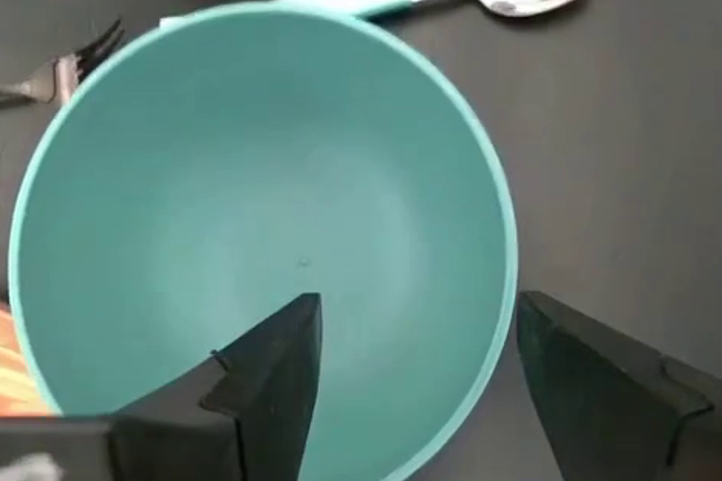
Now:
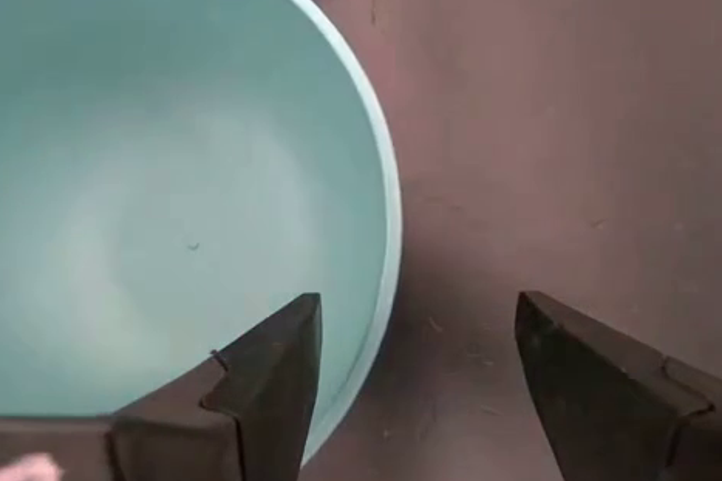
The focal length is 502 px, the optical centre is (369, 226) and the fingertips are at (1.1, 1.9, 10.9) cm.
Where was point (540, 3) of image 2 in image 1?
[581, 51]
